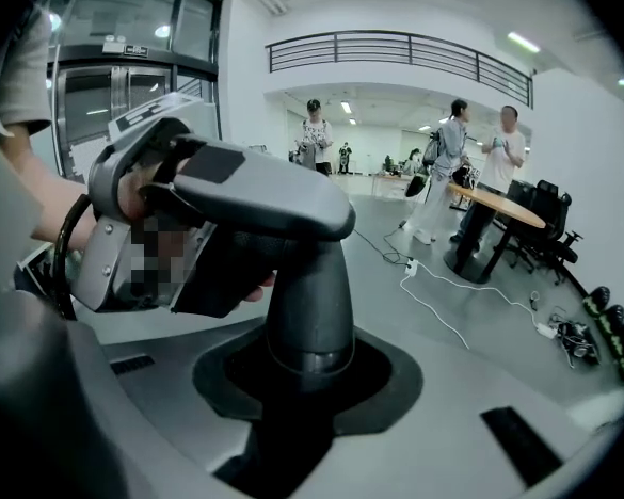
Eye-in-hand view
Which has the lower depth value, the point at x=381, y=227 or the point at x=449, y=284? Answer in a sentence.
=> It looks like the point at x=449, y=284 is nearer.
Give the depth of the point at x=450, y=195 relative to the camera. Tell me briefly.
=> Roughly 1.35 m.
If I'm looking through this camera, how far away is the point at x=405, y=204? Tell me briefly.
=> About 3.04 m.
